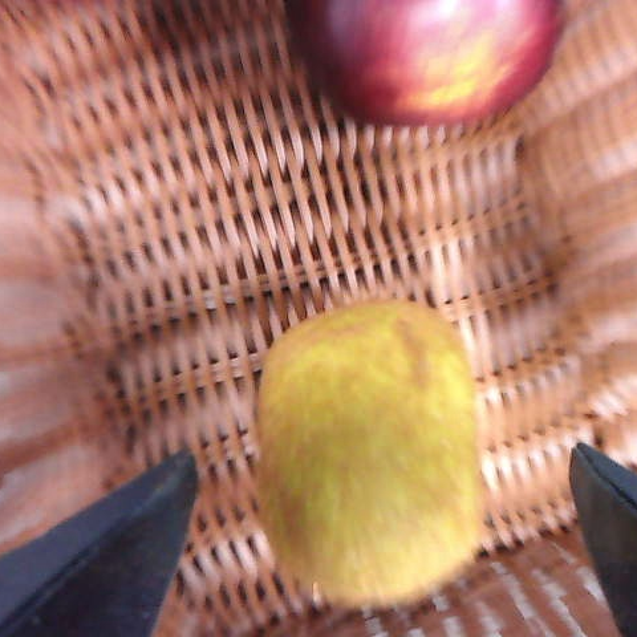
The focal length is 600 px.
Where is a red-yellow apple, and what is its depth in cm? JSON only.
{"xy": [422, 55], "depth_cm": 13.4}
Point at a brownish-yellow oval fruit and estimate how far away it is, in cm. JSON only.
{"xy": [369, 453], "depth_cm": 12.6}
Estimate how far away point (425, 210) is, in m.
0.180
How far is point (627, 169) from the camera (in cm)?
15.3
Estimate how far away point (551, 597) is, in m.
0.160
